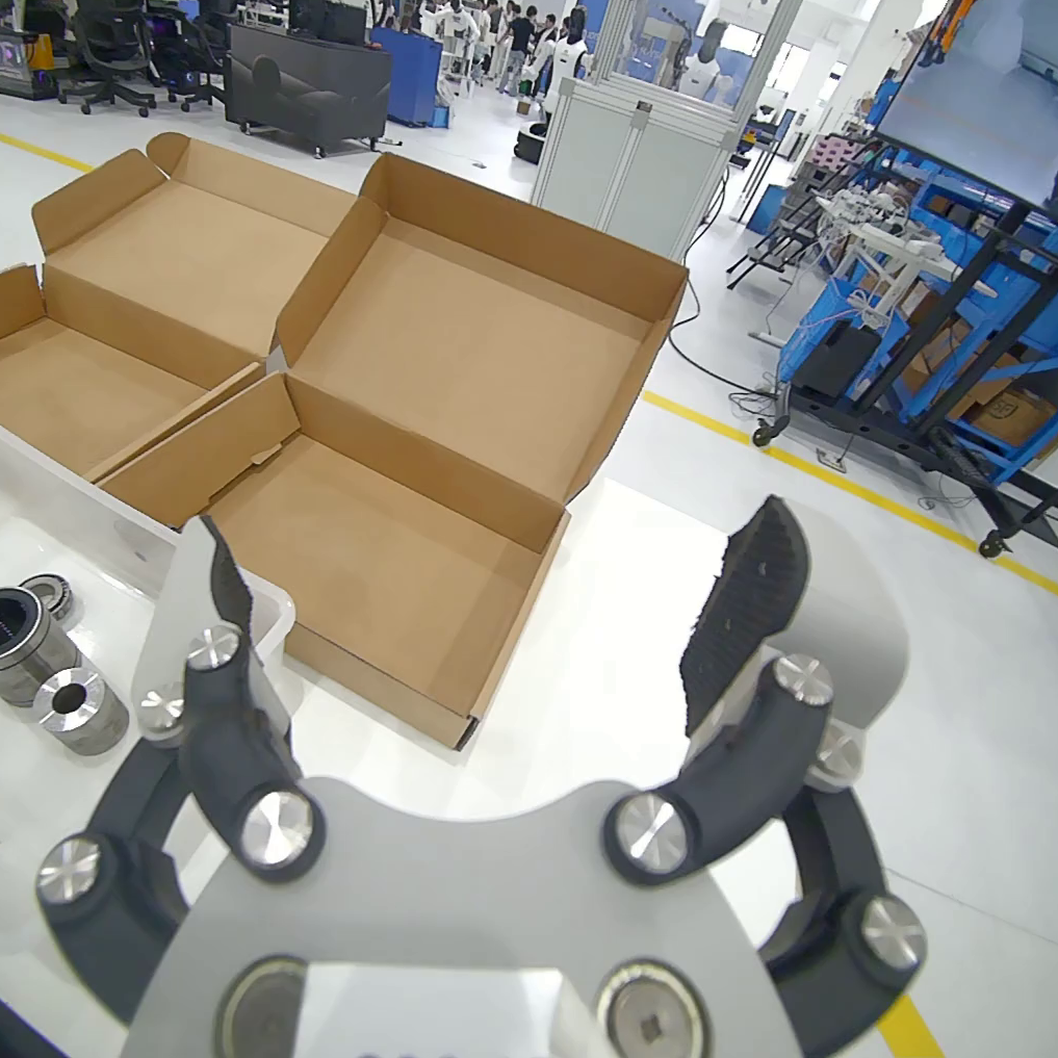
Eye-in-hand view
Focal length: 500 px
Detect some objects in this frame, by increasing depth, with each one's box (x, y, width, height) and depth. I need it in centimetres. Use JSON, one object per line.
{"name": "metal cylinder", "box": [33, 667, 96, 88], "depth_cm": 28.5}
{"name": "metal bearing", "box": [20, 573, 54, 48], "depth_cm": 35.0}
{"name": "open brown cardboard box", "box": [103, 156, 584, 590], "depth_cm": 47.8}
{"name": "open brown cardboard box", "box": [32, 133, 323, 247], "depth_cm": 57.4}
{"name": "blue cabinet", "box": [371, 27, 71, 99], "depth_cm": 343.8}

